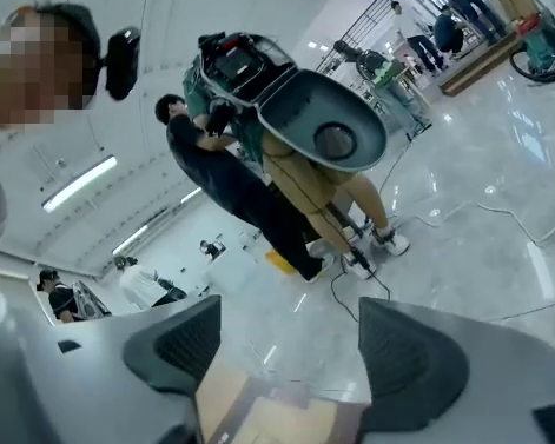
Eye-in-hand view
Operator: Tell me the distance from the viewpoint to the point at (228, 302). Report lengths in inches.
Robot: ~103.5 inches
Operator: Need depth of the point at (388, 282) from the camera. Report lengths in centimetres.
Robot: ~73.6 centimetres
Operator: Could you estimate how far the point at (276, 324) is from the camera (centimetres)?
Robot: ~120.1 centimetres
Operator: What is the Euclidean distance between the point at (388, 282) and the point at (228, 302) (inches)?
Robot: ~97.7 inches
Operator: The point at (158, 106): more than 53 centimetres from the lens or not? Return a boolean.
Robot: true
